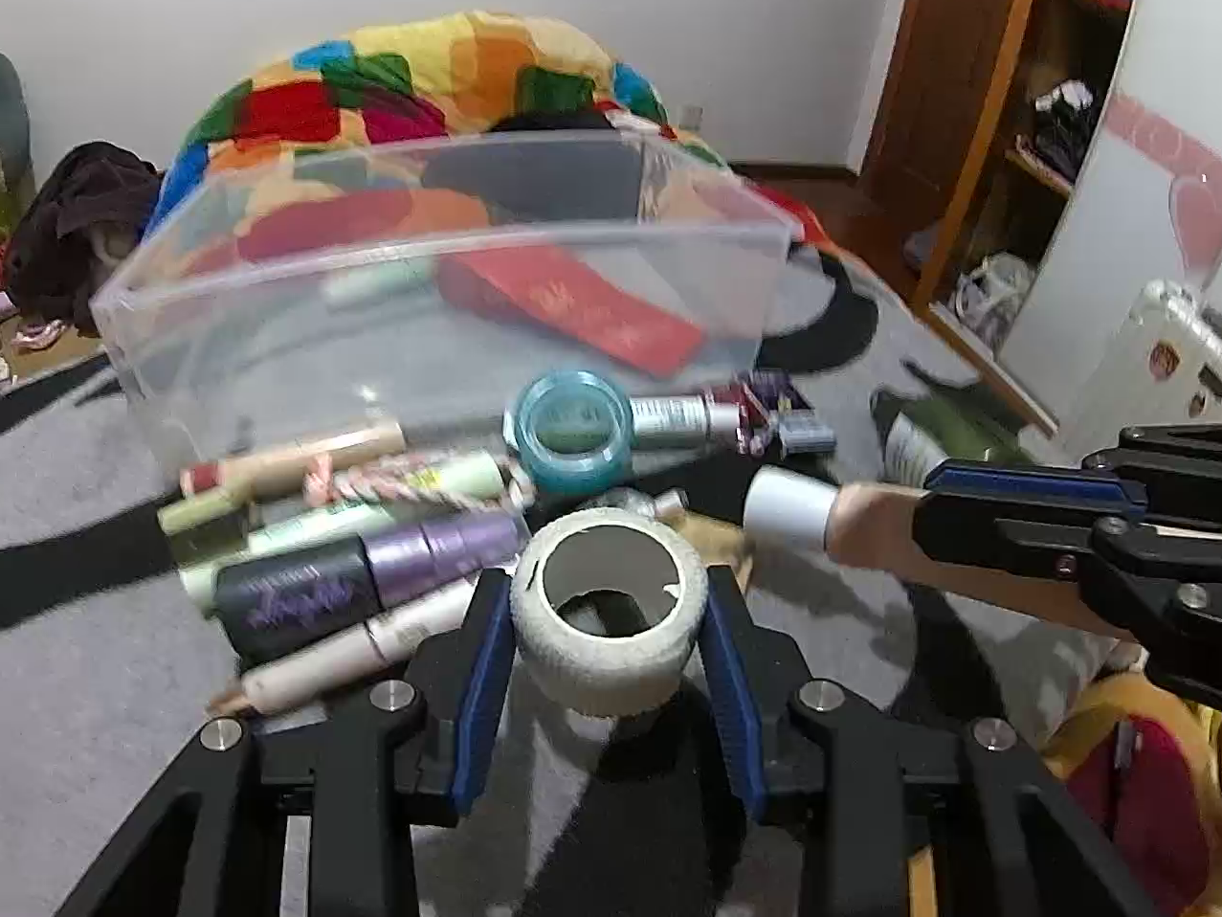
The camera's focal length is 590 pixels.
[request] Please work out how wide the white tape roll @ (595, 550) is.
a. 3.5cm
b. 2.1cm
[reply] a
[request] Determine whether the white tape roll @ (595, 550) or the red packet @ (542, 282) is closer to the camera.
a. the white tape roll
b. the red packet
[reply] a
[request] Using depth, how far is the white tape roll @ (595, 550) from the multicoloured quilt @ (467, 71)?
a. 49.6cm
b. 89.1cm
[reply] b
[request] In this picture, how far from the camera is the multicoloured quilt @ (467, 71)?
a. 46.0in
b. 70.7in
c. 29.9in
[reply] c
